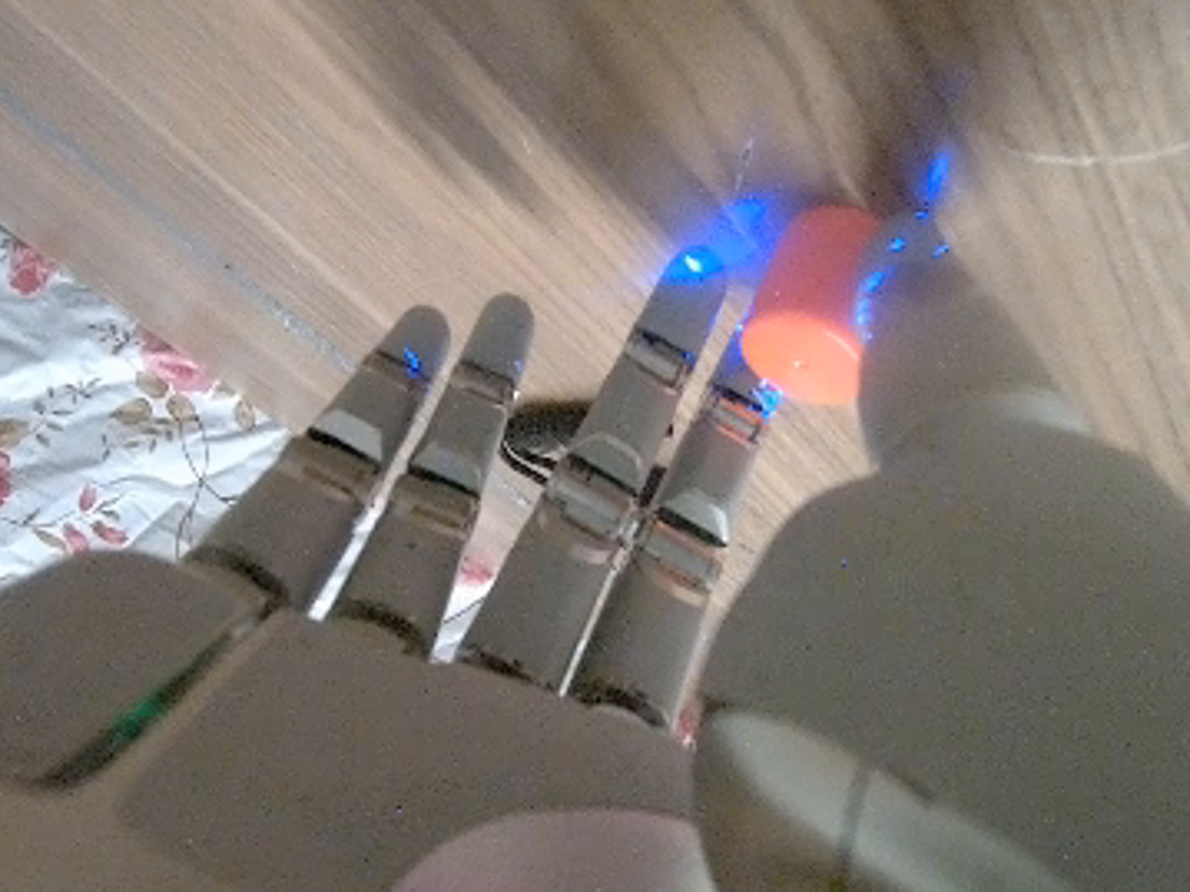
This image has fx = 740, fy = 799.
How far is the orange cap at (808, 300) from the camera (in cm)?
12.5
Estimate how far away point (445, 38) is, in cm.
15.1
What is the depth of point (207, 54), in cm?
20.1
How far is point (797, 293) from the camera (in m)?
0.123
